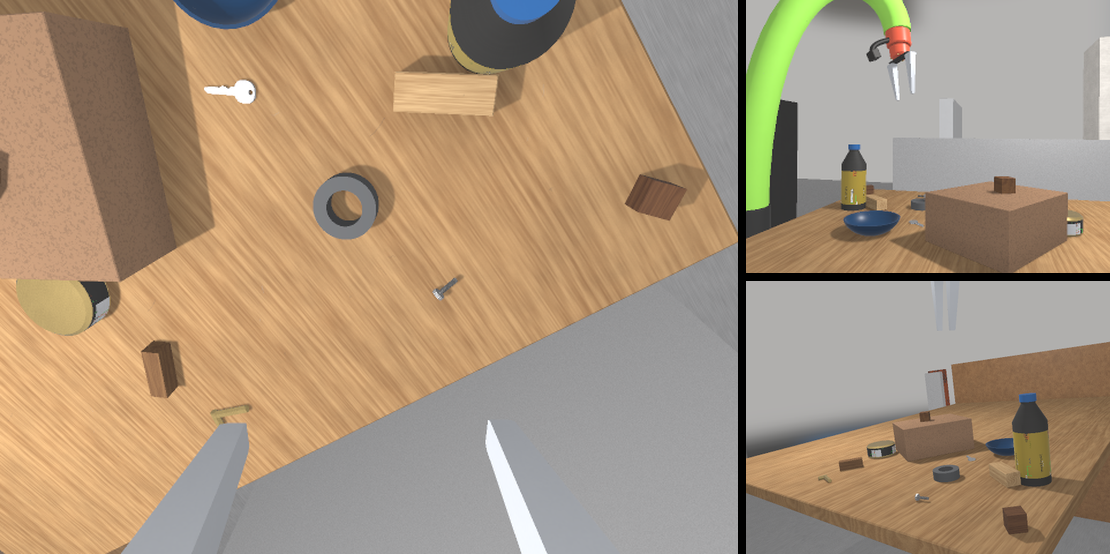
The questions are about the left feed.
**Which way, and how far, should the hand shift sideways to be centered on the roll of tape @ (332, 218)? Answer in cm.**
2.9 cm left, roughly.

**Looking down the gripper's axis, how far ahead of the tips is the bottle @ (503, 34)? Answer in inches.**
About 5.7 in.

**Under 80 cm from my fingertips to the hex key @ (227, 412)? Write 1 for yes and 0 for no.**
1

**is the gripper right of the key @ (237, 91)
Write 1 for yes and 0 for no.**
1

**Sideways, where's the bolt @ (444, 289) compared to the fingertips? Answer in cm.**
Looks like 7.4 cm right.

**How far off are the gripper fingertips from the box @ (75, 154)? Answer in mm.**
Roughly 328 mm.

